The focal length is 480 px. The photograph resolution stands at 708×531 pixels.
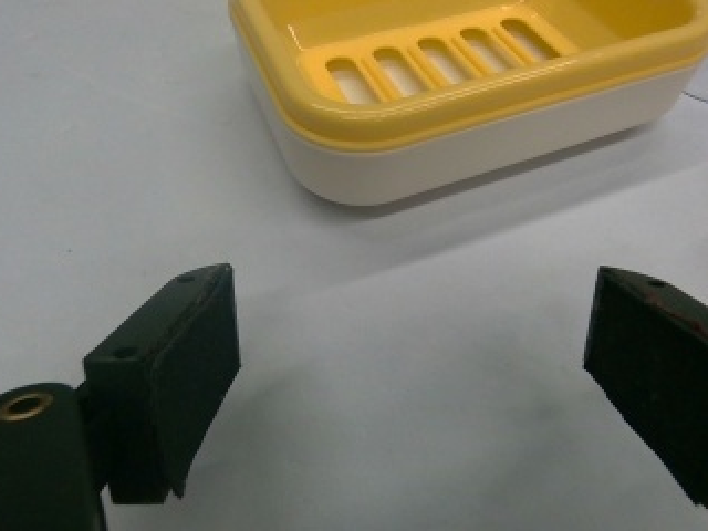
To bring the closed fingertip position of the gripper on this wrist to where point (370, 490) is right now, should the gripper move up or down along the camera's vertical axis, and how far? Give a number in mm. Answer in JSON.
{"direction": "down", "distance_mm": 39}

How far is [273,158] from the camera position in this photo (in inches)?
6.03

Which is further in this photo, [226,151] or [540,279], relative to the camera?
[226,151]

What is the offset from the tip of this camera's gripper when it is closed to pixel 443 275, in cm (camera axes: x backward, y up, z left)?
(-1.4, 0.5, -1.1)

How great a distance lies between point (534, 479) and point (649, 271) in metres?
0.066

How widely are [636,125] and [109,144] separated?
0.167 m

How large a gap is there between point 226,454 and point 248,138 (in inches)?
3.91

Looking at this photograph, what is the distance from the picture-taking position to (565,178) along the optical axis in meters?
0.146

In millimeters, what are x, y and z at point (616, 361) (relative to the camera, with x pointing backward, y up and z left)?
(-85, -17, -47)

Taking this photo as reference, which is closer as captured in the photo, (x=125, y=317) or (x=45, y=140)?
(x=125, y=317)

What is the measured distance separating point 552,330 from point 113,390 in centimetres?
9.7

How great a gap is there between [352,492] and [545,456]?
42 mm

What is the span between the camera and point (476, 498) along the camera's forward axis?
0.097 metres

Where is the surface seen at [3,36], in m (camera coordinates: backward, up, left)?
(-0.194, 0.092, 0.140)

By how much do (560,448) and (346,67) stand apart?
5.37 inches

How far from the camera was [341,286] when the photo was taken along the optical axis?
0.126 meters

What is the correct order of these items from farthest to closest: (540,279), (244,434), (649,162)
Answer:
(649,162)
(540,279)
(244,434)

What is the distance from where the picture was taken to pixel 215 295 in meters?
0.085

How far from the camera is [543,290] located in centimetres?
12.4

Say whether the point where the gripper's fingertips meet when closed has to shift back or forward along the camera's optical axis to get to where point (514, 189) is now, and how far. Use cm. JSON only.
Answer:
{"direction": "forward", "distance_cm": 3.0}

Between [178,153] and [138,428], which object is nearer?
[138,428]

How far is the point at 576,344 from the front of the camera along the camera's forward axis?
0.115 m

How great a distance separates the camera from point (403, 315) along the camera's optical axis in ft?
0.396

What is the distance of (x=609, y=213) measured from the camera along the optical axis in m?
0.138

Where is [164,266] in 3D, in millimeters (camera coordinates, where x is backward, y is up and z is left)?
(-130, 0, 51)

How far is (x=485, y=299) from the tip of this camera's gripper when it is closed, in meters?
0.023

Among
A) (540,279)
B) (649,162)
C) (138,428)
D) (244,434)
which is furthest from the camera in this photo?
(649,162)
